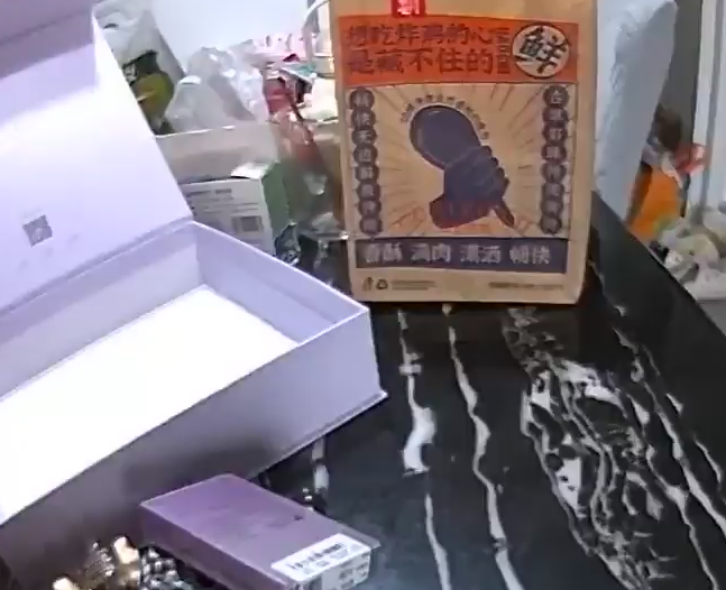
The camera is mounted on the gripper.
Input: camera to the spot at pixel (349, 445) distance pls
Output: Roughly 35.9 cm
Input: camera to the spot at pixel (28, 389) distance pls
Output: Roughly 45.6 cm
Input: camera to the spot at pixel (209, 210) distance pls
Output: Roughly 56.9 cm
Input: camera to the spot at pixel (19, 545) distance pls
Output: Roughly 27.0 cm
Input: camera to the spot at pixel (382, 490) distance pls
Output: Roughly 32.7 cm
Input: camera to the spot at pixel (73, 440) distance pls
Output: Roughly 39.5 cm
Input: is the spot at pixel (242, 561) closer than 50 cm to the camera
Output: Yes
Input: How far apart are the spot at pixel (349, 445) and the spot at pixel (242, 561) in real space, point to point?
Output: Roughly 14.2 cm
